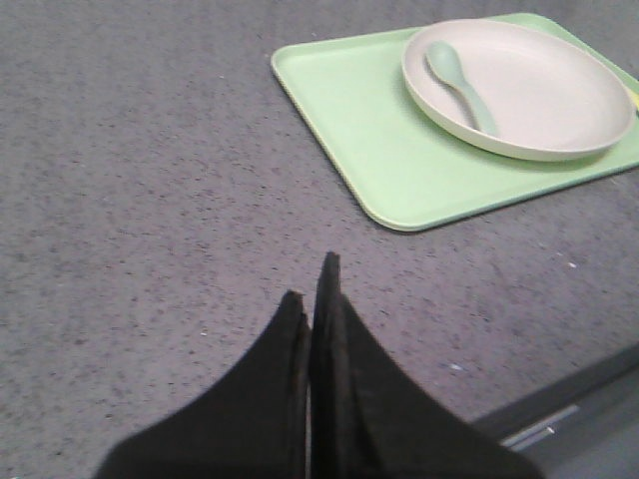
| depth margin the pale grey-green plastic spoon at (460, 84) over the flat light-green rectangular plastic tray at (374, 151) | 2.8 inches |
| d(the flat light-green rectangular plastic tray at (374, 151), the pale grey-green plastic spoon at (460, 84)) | 5.7 inches |
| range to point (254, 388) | 3.0 inches |
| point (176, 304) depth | 12.6 inches |
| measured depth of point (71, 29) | 20.9 inches |
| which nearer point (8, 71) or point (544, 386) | point (544, 386) |
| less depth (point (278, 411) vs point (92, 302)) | point (278, 411) |
